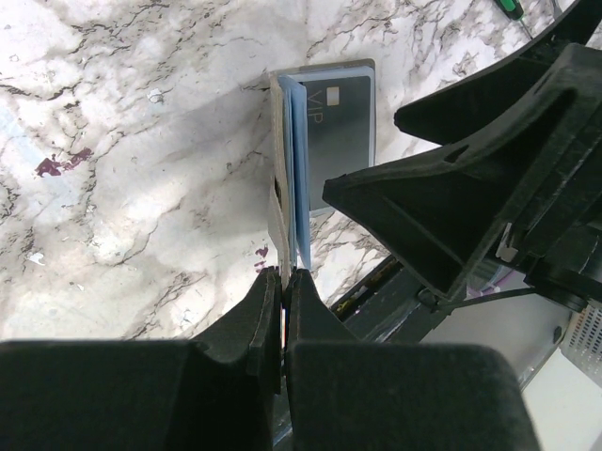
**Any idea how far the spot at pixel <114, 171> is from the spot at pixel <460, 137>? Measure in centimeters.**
~19.9 cm

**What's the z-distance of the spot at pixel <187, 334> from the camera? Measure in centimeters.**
~25.1 cm

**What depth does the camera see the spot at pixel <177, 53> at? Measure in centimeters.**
~18.8 cm

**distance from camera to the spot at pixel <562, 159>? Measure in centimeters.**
~10.4 cm

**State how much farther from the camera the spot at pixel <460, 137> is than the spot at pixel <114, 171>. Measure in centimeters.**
~3.5 cm

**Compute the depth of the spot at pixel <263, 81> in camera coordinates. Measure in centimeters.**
~22.0 cm

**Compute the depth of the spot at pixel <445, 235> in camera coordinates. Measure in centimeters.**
~15.6 cm

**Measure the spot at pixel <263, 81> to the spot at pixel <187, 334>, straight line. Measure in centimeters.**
~17.3 cm

